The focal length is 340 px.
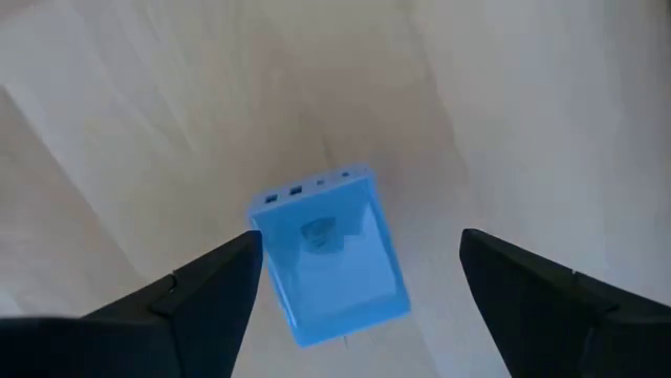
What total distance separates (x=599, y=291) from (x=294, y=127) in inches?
4.10

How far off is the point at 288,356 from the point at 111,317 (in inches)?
4.58

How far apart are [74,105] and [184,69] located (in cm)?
4.2

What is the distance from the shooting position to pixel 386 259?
118mm

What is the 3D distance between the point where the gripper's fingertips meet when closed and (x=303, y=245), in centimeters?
2.2

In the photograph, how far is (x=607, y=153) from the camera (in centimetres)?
14.6

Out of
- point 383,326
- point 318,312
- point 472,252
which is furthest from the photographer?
point 383,326

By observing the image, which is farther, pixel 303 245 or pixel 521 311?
pixel 303 245

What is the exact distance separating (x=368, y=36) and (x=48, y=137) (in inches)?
4.91

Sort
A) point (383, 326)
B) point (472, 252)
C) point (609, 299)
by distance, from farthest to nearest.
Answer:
point (383, 326) > point (472, 252) > point (609, 299)

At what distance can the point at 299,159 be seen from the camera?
0.444 ft

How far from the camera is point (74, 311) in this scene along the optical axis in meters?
0.14

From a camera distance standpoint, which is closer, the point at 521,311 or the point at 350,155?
the point at 521,311

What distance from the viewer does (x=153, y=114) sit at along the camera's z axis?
0.13 metres

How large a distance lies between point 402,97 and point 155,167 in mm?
100

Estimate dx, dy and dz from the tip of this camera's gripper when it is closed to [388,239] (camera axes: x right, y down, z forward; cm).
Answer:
(0.8, -0.1, 0.8)

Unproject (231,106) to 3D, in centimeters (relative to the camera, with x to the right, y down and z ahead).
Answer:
(-3.9, -3.1, 12.8)

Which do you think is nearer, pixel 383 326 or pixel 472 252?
pixel 472 252

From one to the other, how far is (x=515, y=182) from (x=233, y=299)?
12.4cm

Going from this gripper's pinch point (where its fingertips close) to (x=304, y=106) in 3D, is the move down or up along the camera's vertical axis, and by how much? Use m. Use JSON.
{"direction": "up", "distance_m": 0.050}

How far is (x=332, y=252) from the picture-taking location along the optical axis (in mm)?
116

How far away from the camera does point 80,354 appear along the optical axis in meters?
0.04

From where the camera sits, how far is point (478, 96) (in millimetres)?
135

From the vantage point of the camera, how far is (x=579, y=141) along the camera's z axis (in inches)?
5.64

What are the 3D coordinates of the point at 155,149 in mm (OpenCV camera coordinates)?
(-68, -15, 130)

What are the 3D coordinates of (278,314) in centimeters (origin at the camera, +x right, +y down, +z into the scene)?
(-2.5, 5.6, 15.1)

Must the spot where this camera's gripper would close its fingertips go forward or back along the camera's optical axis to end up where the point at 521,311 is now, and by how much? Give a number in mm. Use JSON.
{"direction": "back", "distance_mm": 31}
